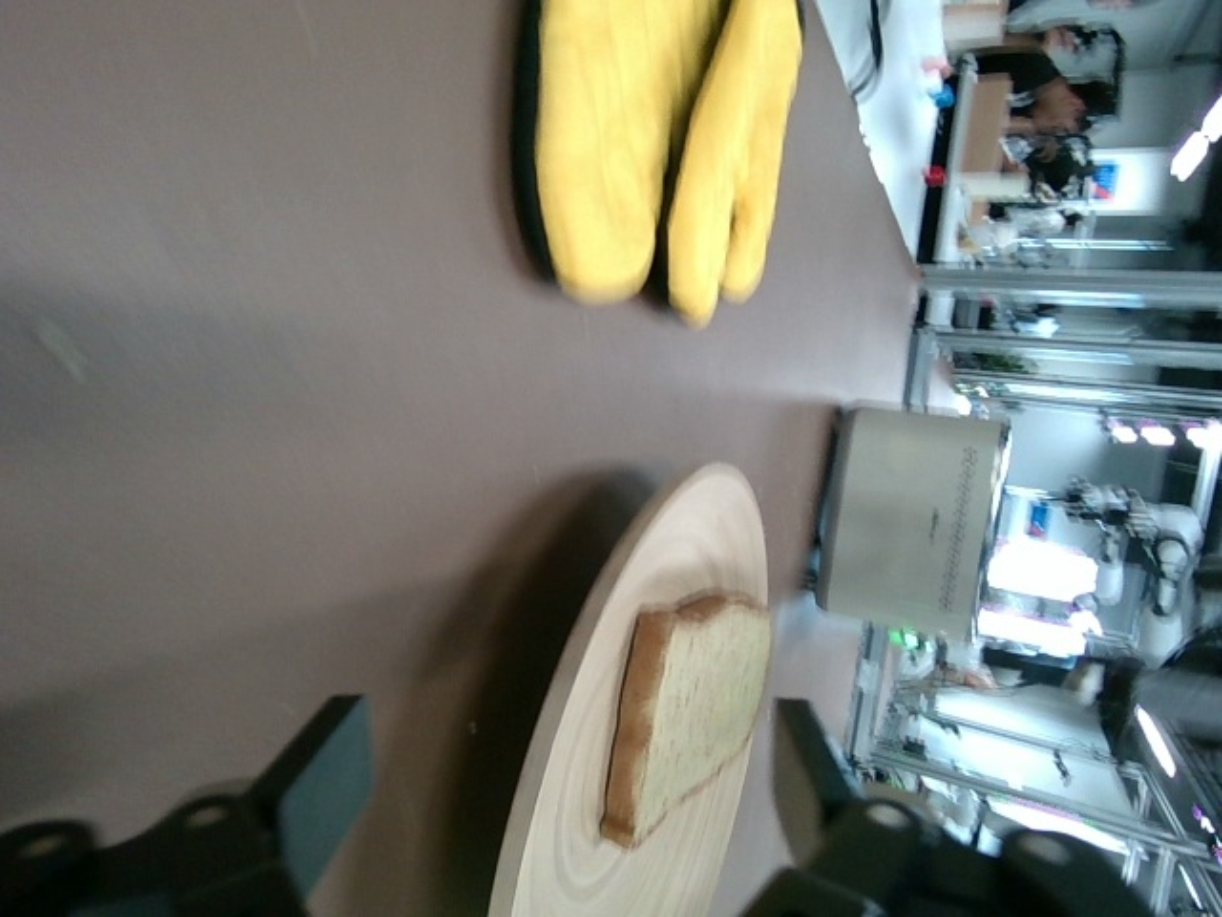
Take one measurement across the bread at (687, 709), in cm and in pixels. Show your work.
True span: about 11.7 cm
Opposite edges: (666, 817), (711, 594)
Apparent span = sqrt((711 - 666)^2 + (817 - 594)^2) = 227 px
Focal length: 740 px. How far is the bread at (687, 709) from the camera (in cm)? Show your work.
Depth = focal length * true span / apparent span = 740 * 11.7 / 227 = 38.1 cm
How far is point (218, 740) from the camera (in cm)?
17.9
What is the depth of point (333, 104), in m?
0.182
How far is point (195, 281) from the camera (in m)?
0.158
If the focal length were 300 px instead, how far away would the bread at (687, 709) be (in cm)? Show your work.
Depth = focal length * true span / apparent span = 300 * 11.7 / 227 = 15.5 cm
